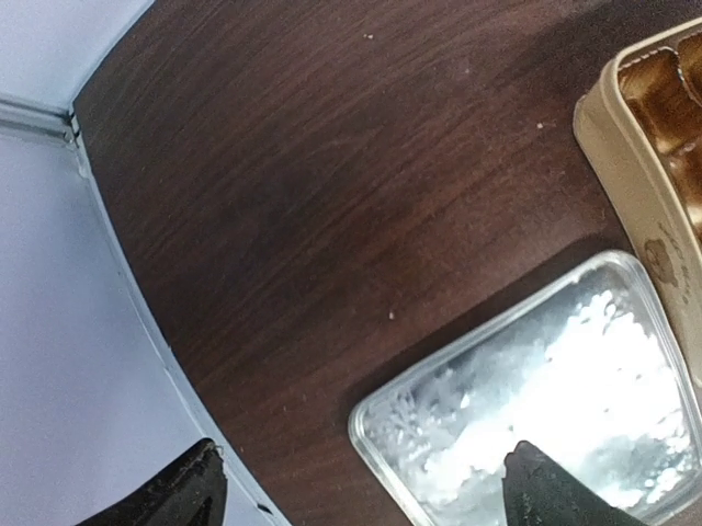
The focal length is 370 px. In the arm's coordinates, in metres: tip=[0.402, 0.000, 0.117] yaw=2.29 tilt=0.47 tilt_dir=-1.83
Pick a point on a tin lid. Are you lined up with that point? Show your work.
Tin lid: at (559, 395)
Going straight down, the gripper lands at: (415, 368)
Offset right in the picture ~ 0.080 m
Offset up in the picture ~ -0.016 m
Picture right, in the arm's axes = (cos(yaw), sin(yaw)) = (cos(2.29), sin(2.29)) = (-0.659, 0.752)
Picture up, in the arm's axes = (-sin(yaw), cos(yaw)) = (-0.752, -0.659)
Move = offset right * picture right + offset up * picture up = 0.080 * (-0.659, 0.752) + (-0.016) * (-0.752, -0.659) = (-0.041, 0.071) m
Goal = tip + move = (0.402, 0.000) + (-0.041, 0.071) = (0.361, 0.071) m
Distance to move = sqrt((-0.041)**2 + 0.071**2) = 0.082 m
Lined up (within 0.02 m)? 0.082 >= 0.02, so no
